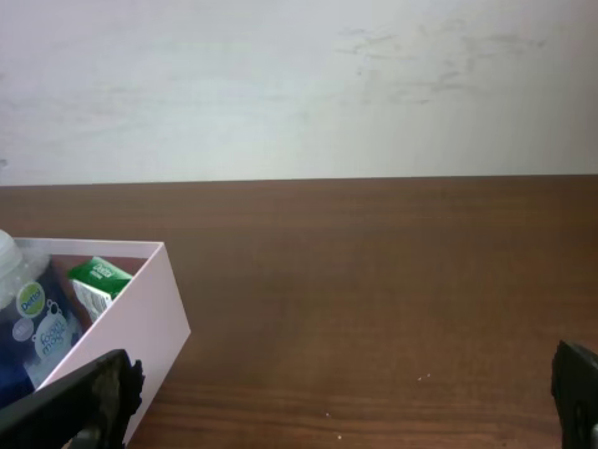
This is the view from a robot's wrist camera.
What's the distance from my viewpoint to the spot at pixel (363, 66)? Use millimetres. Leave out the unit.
544

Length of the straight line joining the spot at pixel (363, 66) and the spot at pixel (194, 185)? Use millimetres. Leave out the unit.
312

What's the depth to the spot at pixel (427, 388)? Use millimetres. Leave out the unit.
285

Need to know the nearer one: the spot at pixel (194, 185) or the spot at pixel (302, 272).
spot at pixel (302, 272)

